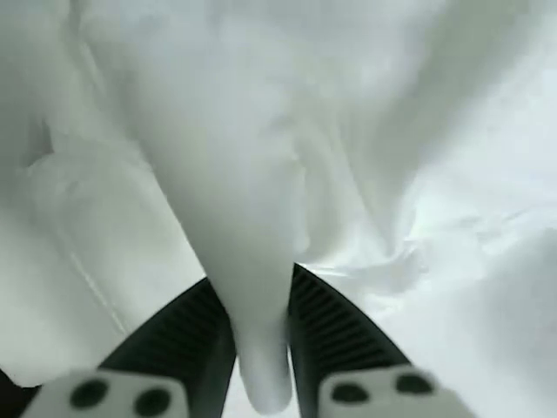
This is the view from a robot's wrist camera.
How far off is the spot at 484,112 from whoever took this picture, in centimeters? Roughly 13.6 cm.
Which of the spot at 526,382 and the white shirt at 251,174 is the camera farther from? I think the spot at 526,382.
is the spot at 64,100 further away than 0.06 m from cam Yep
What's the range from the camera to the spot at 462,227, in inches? 6.2 in.
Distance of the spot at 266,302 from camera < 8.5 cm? Nope
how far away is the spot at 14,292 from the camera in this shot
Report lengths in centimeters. I'd estimate 18.2 cm.
